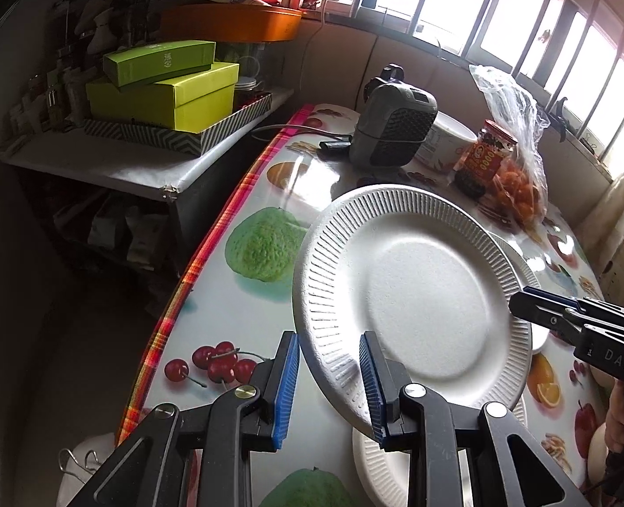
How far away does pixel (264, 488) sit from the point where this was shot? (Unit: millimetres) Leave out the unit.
122
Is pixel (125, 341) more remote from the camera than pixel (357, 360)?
yes
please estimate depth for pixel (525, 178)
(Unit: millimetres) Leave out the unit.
377
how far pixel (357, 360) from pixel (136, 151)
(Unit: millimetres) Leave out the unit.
410
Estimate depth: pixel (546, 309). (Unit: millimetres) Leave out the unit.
125
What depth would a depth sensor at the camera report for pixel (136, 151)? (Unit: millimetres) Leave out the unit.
327
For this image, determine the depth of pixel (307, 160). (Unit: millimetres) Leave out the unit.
353
